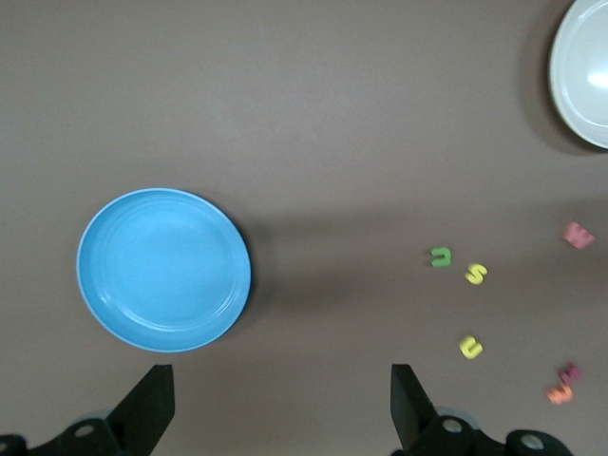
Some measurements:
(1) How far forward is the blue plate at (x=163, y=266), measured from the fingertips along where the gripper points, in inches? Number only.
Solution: 11
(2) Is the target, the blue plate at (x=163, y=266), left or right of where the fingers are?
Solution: left
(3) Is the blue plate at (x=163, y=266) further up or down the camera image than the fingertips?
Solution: up
